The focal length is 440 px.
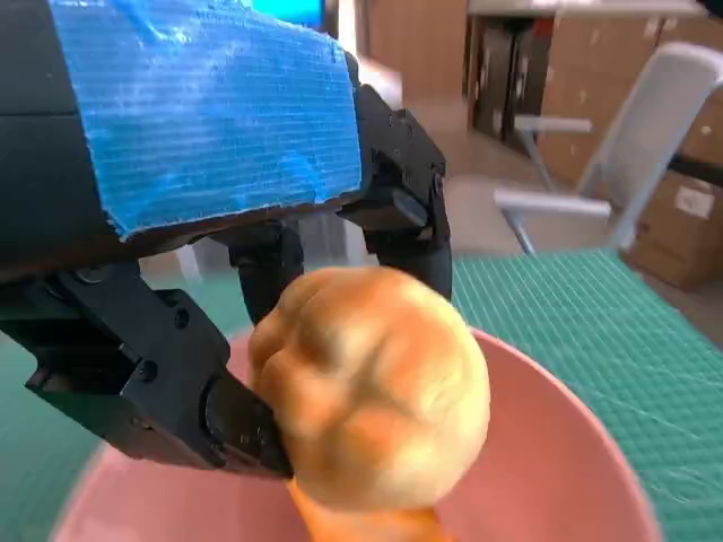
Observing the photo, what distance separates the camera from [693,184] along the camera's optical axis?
1.47 meters

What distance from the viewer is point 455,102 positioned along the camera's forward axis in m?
3.79

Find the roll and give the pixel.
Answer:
(373, 390)

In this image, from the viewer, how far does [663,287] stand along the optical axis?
1605 millimetres

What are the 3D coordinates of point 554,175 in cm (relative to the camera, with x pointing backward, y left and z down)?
(-243.4, -107.1, -54.3)

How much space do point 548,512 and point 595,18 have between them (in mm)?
2406

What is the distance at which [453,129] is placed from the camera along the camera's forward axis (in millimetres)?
3393

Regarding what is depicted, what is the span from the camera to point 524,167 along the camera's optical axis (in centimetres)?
265.1

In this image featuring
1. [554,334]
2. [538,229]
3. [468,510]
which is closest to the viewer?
[468,510]

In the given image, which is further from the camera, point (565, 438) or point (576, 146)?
point (576, 146)

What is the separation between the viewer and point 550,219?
1004mm

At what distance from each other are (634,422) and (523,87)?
280.9 centimetres

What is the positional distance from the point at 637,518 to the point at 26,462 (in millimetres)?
330

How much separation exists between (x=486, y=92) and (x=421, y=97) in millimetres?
988

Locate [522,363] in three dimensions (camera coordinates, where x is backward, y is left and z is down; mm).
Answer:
(-205, -75, 41)

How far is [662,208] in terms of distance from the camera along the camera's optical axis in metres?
1.59

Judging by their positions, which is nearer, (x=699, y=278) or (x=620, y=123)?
(x=620, y=123)

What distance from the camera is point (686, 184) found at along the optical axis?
1.49 m
